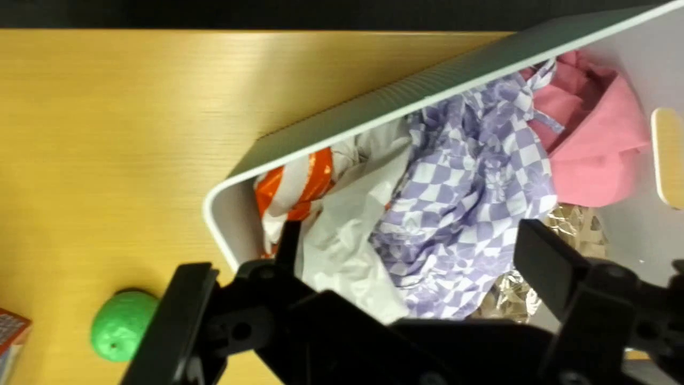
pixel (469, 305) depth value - 352 mm
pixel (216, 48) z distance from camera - 399 mm
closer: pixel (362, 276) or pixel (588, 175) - Pixel (362, 276)
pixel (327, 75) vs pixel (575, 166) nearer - Pixel (575, 166)
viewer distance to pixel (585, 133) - 341 mm
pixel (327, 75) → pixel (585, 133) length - 250 mm
